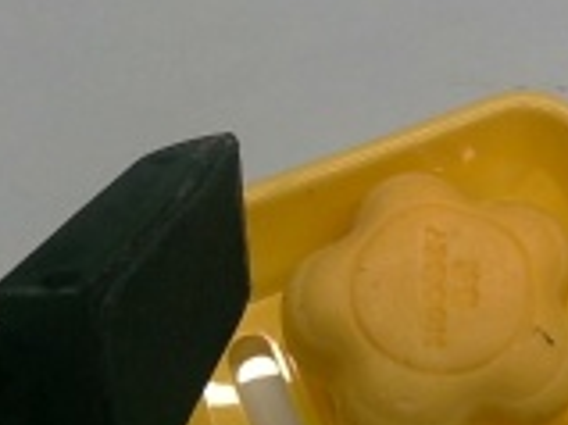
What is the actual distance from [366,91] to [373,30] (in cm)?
2.7

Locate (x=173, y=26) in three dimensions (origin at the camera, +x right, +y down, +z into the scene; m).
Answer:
(-0.036, -0.062, 0.267)

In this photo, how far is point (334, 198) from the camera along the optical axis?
19.1cm

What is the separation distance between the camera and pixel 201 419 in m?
0.188

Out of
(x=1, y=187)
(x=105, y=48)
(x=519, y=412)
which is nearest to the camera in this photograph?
(x=519, y=412)

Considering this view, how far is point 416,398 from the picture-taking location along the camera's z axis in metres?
0.148

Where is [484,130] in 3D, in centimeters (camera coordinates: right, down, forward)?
(5.1, -2.1, 19.3)

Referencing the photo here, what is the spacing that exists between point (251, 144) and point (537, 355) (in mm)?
118

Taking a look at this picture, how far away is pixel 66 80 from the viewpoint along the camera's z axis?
0.260 metres

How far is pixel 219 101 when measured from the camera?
249 millimetres

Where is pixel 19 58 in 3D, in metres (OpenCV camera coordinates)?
(-0.081, -0.050, 0.266)

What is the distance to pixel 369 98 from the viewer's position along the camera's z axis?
24.3 centimetres

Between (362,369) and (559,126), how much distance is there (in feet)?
0.273

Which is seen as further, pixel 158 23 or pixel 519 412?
pixel 158 23

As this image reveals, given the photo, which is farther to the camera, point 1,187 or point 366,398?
point 1,187

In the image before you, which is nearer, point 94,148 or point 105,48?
point 94,148

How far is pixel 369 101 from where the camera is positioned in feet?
0.795

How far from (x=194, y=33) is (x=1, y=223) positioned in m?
0.082

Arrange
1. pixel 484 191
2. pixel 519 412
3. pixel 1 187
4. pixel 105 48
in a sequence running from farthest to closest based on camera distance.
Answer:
pixel 105 48 → pixel 1 187 → pixel 484 191 → pixel 519 412

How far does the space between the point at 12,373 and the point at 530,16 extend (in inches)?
8.89

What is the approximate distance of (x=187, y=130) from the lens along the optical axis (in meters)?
0.245

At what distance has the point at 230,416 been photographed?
190mm

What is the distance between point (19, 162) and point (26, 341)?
18.4cm
